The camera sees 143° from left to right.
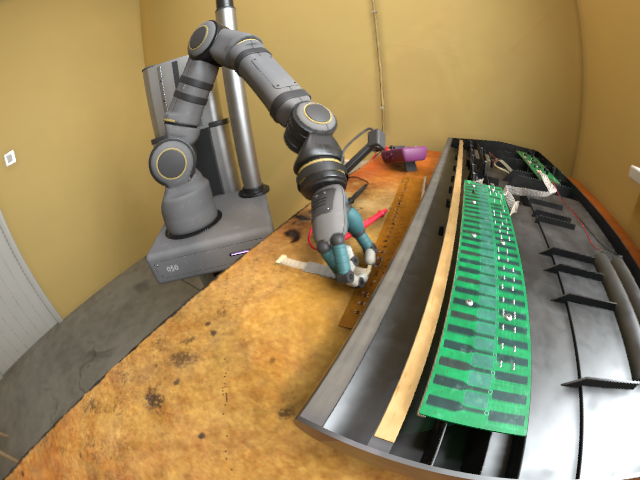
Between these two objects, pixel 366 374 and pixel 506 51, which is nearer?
pixel 366 374

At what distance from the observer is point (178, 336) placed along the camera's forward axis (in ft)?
0.779

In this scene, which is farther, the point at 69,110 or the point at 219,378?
the point at 69,110

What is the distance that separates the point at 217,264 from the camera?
50.3 cm

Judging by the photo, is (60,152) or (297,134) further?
(60,152)

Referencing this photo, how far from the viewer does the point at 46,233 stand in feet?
3.496

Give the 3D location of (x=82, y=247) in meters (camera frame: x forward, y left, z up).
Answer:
(1.352, 1.799, -0.057)

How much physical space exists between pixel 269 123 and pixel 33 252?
189.0 centimetres

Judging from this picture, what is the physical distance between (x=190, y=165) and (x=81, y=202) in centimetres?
171.5

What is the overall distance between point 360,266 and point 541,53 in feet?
3.188

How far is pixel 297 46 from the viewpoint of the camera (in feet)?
2.940

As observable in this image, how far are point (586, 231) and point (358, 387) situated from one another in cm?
42.5

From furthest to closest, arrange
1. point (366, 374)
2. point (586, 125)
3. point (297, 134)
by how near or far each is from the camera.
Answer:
point (586, 125)
point (297, 134)
point (366, 374)

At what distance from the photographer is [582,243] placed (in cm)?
23.0

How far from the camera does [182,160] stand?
0.443 meters

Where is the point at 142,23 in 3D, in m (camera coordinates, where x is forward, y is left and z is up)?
(1.186, 1.447, 1.765)

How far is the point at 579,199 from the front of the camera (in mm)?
335

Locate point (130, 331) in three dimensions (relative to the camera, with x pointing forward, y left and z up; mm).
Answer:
(1163, 1124, -543)

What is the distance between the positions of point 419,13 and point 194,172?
3.005 ft

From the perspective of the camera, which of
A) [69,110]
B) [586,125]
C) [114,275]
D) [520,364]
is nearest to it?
[520,364]

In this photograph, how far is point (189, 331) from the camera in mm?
244

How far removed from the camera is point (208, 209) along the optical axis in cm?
52.4

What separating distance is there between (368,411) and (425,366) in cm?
5.9
